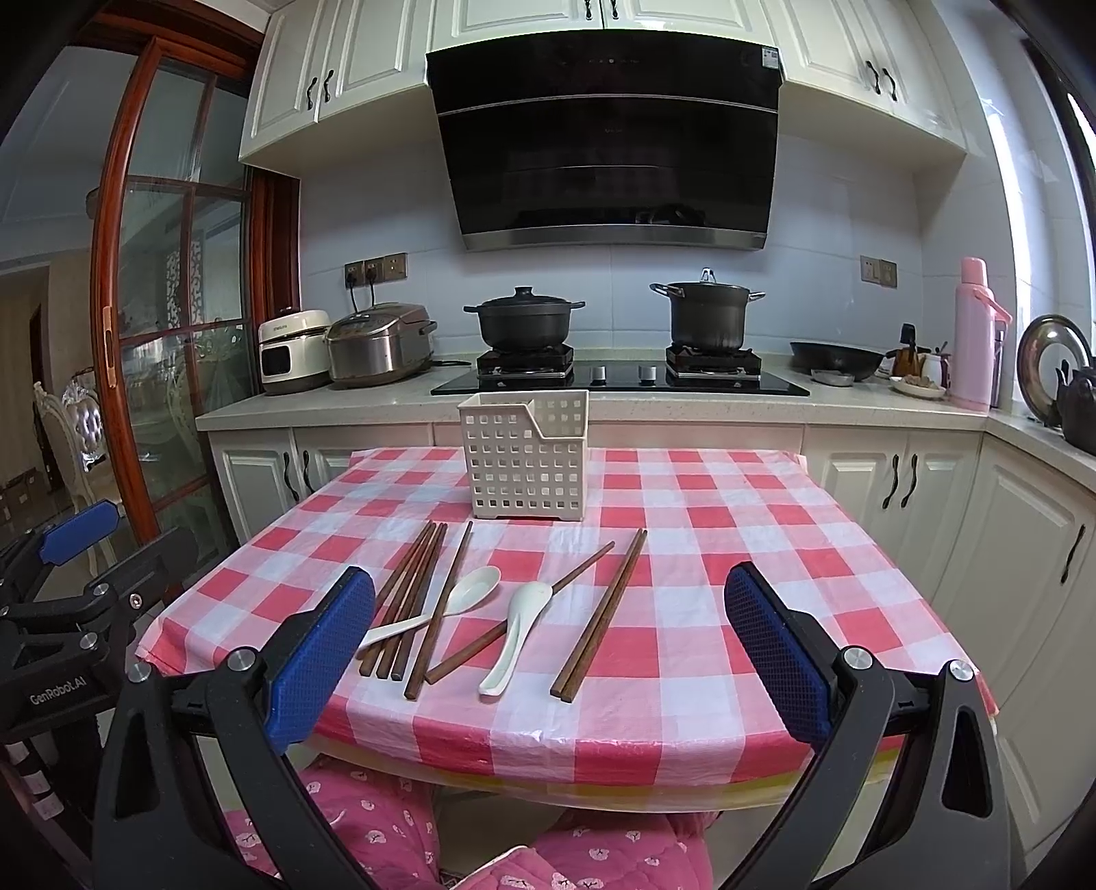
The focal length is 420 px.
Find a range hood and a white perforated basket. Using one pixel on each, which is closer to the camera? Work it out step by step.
Range hood: pixel (576, 137), depth ≈ 87.8 cm
White perforated basket: pixel (522, 440), depth ≈ 49.0 cm
Compare the depths: 49.0 < 87.8
Closer to the camera: white perforated basket
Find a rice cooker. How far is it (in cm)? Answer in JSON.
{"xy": [294, 359], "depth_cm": 105.5}
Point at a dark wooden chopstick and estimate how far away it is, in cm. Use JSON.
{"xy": [496, 632], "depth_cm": 32.8}
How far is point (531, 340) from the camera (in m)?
0.971
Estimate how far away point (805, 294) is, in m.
1.142
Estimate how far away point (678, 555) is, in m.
0.429
